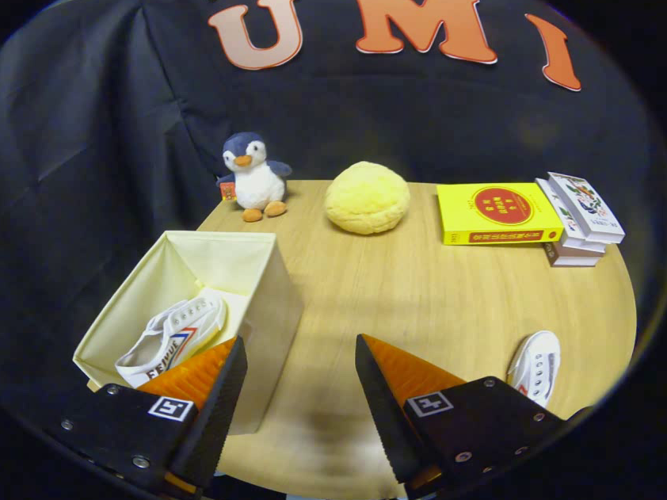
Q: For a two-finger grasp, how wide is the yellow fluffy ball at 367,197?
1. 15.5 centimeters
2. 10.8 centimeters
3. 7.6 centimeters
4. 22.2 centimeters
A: 1
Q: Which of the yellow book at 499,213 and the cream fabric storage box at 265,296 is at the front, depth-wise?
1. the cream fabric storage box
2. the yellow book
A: 1
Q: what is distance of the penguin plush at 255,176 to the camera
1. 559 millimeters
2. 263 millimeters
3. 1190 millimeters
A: 1
